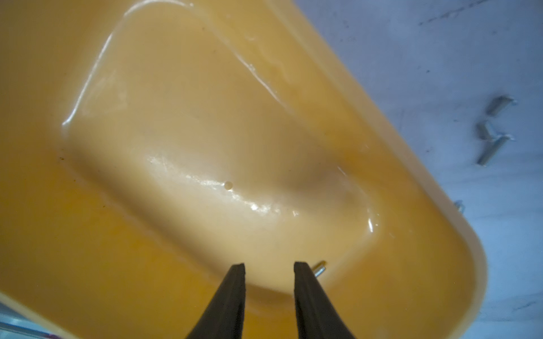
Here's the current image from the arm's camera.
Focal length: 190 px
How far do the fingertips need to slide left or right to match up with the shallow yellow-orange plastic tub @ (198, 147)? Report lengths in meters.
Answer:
0.049m left
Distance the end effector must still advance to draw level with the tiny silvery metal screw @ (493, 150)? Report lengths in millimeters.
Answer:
64mm
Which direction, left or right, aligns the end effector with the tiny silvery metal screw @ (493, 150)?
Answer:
right
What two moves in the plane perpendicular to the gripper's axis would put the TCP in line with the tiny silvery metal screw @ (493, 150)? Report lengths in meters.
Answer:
0.158m right / 0.037m up
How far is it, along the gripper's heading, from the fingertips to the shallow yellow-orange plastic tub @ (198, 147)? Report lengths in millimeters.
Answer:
60mm
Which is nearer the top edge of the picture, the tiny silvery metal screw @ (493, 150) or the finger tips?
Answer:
the tiny silvery metal screw @ (493, 150)
